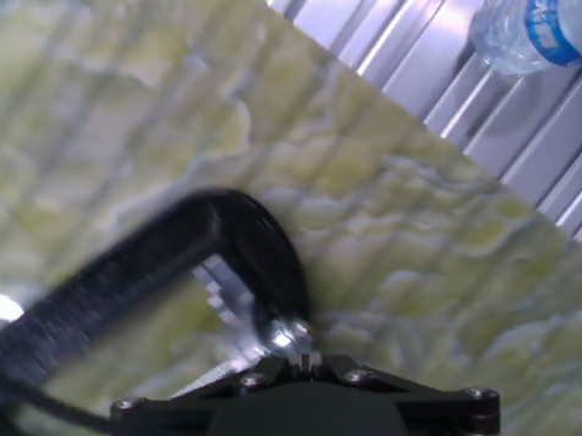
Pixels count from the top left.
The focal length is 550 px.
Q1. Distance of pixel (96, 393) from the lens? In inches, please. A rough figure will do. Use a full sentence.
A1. The distance between the lens and pixel (96, 393) is 17 inches.

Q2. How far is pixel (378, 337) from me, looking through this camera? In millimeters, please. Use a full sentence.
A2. Pixel (378, 337) has a depth from the camera of 429 millimeters.

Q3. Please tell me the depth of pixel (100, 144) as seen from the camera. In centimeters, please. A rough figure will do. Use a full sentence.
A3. From the lens, pixel (100, 144) is about 39 centimeters away.

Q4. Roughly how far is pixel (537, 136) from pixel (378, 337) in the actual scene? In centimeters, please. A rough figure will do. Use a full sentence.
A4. From pixel (537, 136) to pixel (378, 337) it is 20 centimeters.

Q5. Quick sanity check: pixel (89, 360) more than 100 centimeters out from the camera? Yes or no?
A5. no

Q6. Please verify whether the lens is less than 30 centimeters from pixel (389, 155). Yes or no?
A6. no

